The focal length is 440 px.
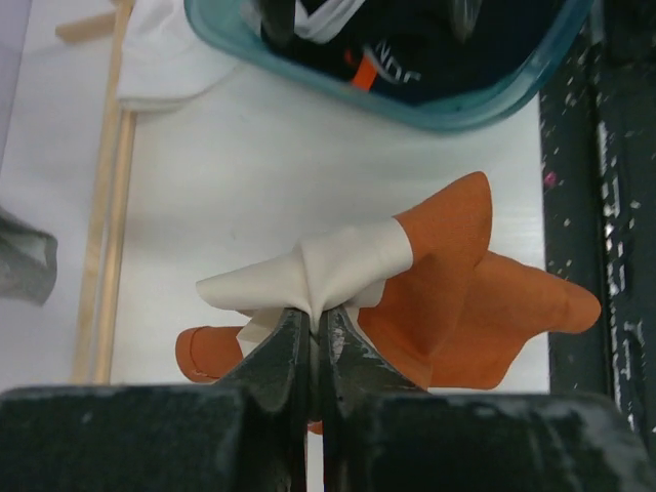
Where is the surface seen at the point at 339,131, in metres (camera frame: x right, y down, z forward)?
(0.012, -0.120, 0.467)

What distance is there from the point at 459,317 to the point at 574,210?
0.947 feet

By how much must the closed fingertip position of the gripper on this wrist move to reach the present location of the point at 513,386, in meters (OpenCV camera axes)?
(0.159, 0.099, 0.223)

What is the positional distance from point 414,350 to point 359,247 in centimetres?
5.0

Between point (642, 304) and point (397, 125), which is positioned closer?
point (642, 304)

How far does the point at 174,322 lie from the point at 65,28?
0.450 metres

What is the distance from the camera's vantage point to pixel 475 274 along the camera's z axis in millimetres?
154

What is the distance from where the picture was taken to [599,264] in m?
0.375

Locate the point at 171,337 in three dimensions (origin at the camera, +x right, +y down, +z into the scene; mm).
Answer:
(-172, 101, 484)

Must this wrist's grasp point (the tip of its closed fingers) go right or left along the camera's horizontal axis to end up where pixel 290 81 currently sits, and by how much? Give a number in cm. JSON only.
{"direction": "left", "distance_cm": 3.9}

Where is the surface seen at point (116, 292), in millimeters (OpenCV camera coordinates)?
(-246, 54, 509)

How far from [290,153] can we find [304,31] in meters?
0.123

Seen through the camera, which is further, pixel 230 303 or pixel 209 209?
pixel 209 209

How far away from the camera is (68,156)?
0.586 m

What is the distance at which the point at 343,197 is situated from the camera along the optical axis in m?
0.452

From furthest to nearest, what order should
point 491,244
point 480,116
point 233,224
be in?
point 233,224, point 491,244, point 480,116

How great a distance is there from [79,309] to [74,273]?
48mm

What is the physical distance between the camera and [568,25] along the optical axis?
1.104ft

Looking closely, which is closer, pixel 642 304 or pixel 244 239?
pixel 642 304

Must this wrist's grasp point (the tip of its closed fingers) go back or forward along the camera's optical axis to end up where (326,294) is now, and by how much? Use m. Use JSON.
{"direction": "back", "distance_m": 0.024}

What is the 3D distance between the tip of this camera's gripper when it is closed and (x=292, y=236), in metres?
0.315

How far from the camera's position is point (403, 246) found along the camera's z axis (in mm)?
134

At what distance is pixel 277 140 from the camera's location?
1.604 ft

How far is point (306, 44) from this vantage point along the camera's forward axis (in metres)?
0.426

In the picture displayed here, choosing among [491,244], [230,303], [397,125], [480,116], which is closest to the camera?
[230,303]

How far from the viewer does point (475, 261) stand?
0.483ft

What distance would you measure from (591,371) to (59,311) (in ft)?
1.893
